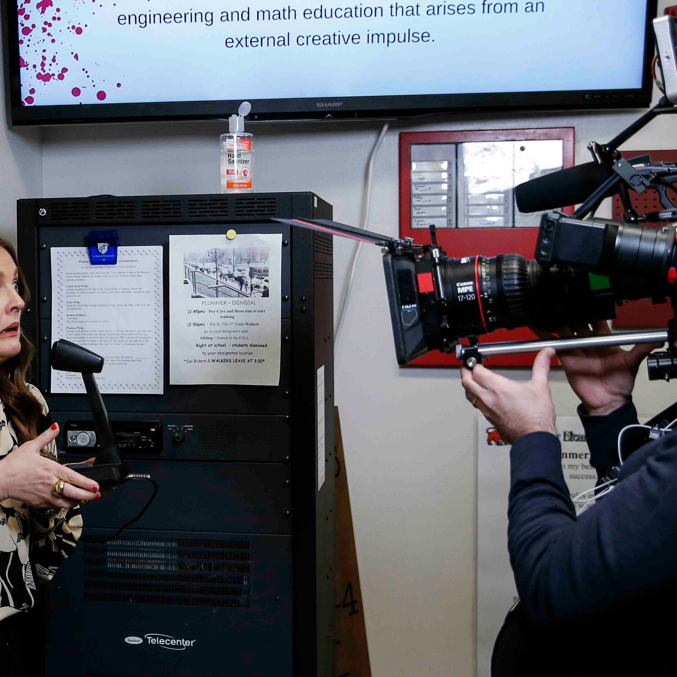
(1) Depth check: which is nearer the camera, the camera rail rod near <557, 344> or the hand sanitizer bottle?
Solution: the camera rail rod
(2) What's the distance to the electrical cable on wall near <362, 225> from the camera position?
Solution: 1.9 m
